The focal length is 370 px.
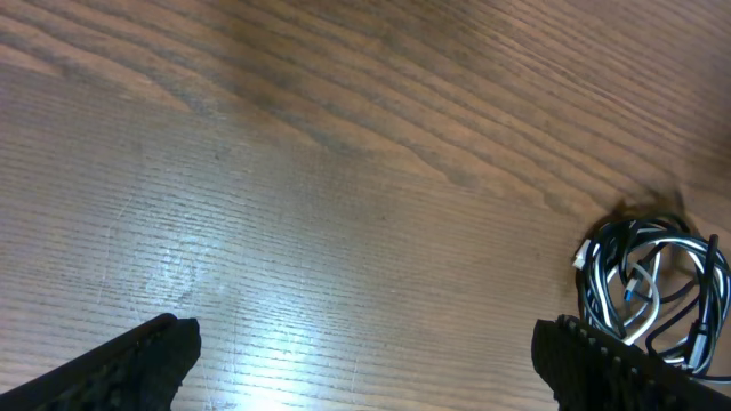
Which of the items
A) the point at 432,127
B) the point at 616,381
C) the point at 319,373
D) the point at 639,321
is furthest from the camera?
the point at 639,321

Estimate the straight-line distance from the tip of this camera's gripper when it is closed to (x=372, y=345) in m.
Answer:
0.18

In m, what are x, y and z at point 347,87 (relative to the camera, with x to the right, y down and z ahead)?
(-0.012, -0.070, 0.219)

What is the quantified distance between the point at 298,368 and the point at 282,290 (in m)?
0.06

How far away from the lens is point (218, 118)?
205 mm

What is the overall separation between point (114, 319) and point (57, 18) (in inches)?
6.35

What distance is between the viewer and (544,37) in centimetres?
24.3

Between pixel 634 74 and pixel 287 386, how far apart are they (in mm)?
334

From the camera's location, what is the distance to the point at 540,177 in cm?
26.8

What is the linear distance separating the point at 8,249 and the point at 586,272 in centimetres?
37.2

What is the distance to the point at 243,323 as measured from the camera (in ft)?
0.78

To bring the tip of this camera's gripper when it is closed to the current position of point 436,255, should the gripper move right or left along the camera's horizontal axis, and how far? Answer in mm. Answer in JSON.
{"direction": "right", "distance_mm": 49}

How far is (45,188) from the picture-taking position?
0.629 ft

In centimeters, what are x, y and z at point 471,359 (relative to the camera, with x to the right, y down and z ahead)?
(8.1, 12.1, 29.3)

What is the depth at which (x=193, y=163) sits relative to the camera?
20.7 centimetres

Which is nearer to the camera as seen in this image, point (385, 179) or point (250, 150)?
point (250, 150)

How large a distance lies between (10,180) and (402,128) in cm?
21.2

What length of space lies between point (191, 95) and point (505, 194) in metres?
0.21

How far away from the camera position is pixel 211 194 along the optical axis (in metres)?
0.21

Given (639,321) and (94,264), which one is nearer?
(94,264)

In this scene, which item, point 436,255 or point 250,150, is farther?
point 436,255

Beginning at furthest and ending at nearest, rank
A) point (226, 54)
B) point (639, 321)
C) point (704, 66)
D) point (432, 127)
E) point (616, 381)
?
point (639, 321) → point (704, 66) → point (432, 127) → point (226, 54) → point (616, 381)

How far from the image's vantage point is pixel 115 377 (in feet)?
0.23

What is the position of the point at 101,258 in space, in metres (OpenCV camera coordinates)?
(-0.150, 0.030, 0.206)

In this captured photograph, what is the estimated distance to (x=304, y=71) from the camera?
0.691 feet

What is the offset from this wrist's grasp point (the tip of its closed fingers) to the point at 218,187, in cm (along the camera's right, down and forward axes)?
(-8.5, -4.4, 11.8)

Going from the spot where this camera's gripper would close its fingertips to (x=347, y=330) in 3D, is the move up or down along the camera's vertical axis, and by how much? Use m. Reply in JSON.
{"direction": "down", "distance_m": 0.053}
